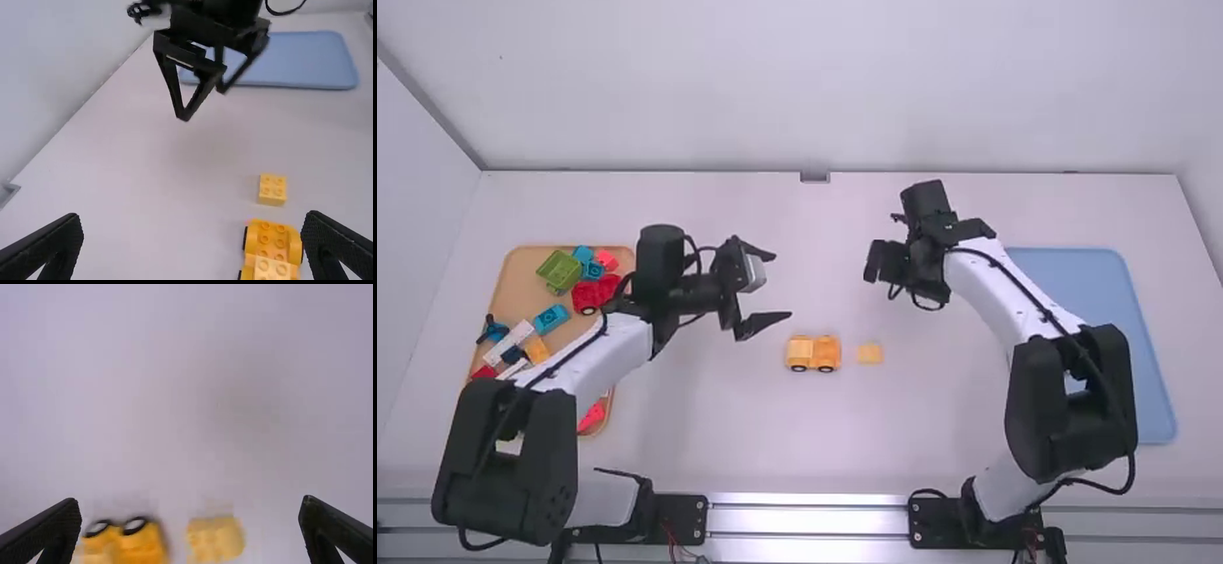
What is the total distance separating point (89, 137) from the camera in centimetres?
44.8

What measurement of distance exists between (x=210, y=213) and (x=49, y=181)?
0.277 metres

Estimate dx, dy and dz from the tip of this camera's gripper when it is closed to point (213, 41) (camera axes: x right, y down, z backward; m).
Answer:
(0.018, -0.121, -0.099)

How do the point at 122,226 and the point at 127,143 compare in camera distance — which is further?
the point at 127,143

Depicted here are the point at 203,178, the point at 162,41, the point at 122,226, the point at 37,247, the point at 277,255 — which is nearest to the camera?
the point at 37,247

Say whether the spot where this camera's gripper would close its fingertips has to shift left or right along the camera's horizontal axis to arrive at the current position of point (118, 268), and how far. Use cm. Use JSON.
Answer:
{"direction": "left", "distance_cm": 8.7}

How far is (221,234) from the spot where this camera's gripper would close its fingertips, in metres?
0.204

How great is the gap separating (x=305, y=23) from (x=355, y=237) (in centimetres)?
82.1

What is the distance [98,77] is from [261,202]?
0.522 metres

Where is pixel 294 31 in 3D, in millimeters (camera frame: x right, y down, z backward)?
(300, -323, -659)

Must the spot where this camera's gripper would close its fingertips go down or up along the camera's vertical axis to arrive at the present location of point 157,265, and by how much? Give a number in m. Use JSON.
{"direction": "down", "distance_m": 0.109}

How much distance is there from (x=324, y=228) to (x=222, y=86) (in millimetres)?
252

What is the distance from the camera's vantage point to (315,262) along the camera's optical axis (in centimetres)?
8.5

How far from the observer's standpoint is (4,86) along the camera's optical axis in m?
0.390

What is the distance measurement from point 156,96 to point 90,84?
193 mm

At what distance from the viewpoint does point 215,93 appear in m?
0.501

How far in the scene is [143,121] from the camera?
0.461 metres

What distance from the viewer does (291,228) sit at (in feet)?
0.829

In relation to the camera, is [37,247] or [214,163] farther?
[214,163]

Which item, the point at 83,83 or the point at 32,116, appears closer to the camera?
the point at 32,116

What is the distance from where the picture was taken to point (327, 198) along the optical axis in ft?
0.969

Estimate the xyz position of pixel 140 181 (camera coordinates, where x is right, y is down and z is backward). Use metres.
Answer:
(-0.079, 0.061, -0.354)

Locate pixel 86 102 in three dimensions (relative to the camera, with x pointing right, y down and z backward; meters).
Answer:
(-0.252, -0.094, -0.544)

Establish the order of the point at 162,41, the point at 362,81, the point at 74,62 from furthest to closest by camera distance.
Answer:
the point at 74,62 > the point at 362,81 > the point at 162,41

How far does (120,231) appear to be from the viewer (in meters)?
0.300

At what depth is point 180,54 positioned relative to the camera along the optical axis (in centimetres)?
19.2

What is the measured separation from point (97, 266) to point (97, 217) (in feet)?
0.220
